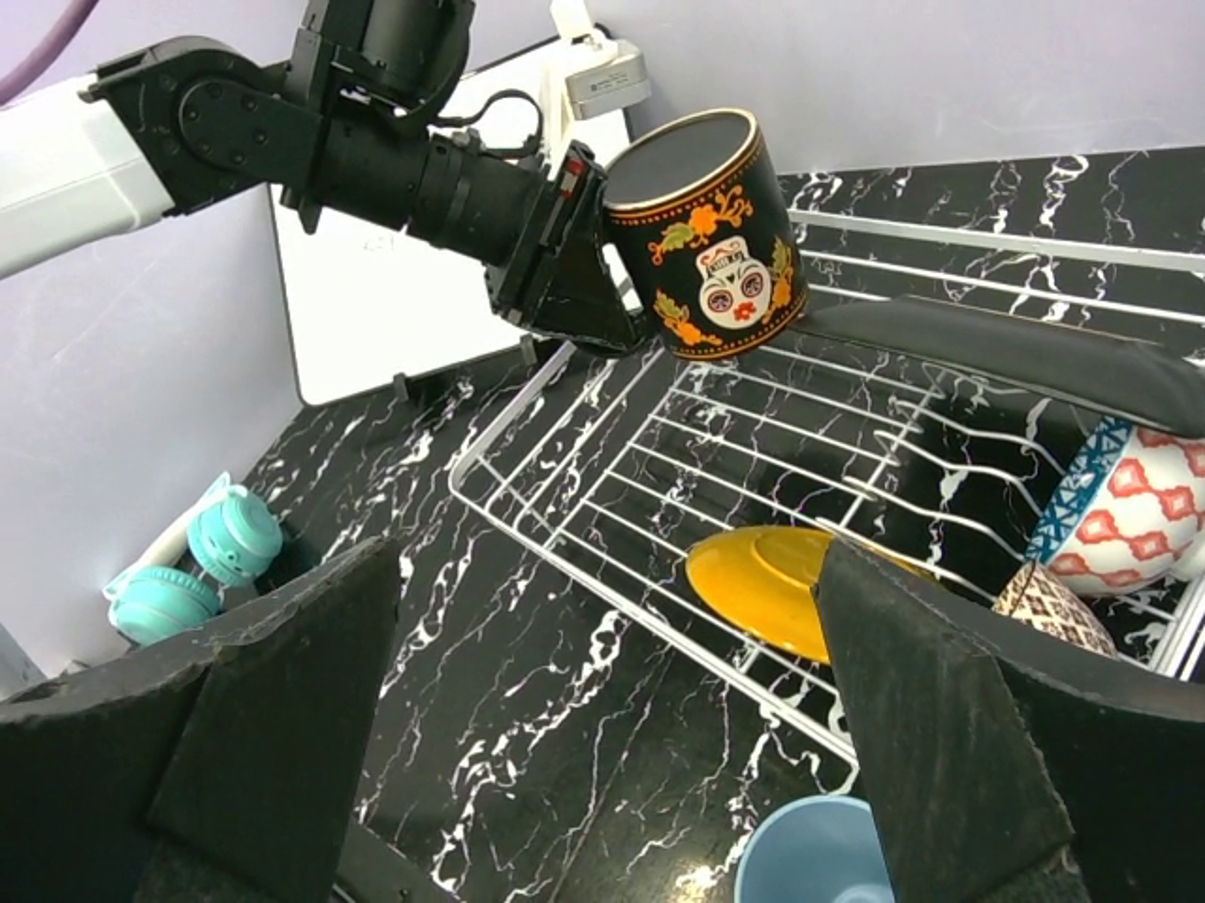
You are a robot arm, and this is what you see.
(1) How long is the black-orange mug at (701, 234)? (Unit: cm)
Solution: 13.9cm
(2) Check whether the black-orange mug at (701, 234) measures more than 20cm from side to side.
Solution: No
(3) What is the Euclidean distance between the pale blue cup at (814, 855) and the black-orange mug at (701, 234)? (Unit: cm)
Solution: 30.5cm
